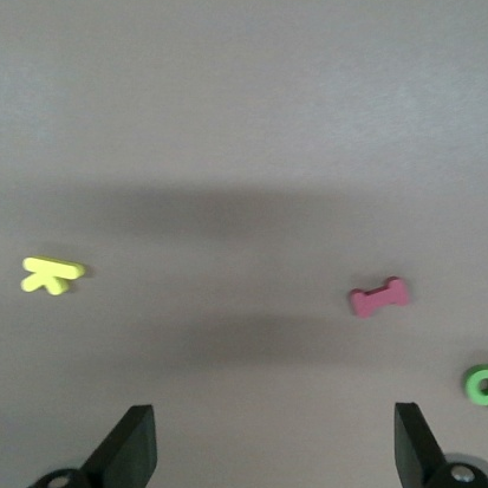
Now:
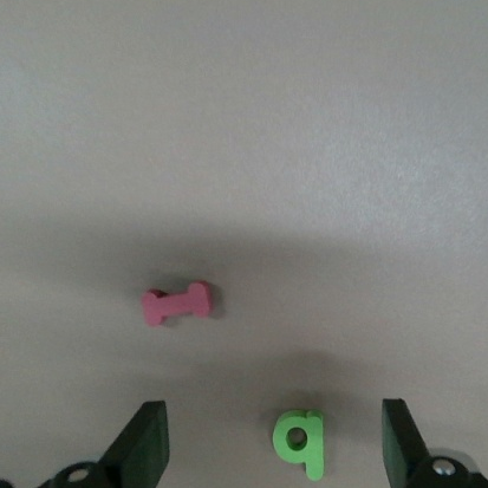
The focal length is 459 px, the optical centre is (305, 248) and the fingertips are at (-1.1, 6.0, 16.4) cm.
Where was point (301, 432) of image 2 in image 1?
[487, 381]
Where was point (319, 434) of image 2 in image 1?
out of view
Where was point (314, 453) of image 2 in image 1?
out of view
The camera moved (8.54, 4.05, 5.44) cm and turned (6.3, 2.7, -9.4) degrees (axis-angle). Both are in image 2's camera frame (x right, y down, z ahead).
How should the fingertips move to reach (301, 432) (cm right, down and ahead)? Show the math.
Same point in image 1: (487, 381)
Lens distortion: small
With the camera's turn undone = (487, 381) rotated by (-6.3, -2.7, 9.4) degrees = (441, 462)
Shift in x = 441 - 301 = 140 px
Pixels from centre = 441 - 305 = 136 px
Depth = (focal length * move right - pixels from centre * move ahead) / shift = (459 * 8.54 - 136 * 5.44) / 140 = (3919.86 - 739.84) / 140 = 3180.02 / 140 = 22.7 cm
Right of the camera = (x - centre x) * depth / focal length = (301 - 305) * 22.7 / 459 = -0.2 cm
Down from the camera = (y - centre y) * depth / focal length = (432 - 248) * 22.7 / 459 = 9.1 cm
From the fingertips = (right, down, depth) - fingertips = (-0.2, 9.1, 22.7) - (-1.1, 6.0, 16.4) = (0.9, 3.1, 6.3) cm
Would closing now pinch that exact spot? no
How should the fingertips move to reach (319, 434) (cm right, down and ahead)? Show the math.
Same point in image 1: out of view, so can't triangulate
Depth ≈ 21.7 cm
Right of the camera = (x - centre x) * depth / focal length = (319 - 305) * 21.7 / 459 = 0.7 cm
Down from the camera = (y - centre y) * depth / focal length = (434 - 248) * 21.7 / 459 = 8.8 cm
From the fingertips = (right, down, depth) - fingertips = (0.7, 8.8, 21.7) - (-1.1, 6.0, 16.4) = (1.8, 2.8, 5.3) cm
Would closing now pinch that exact spot? no
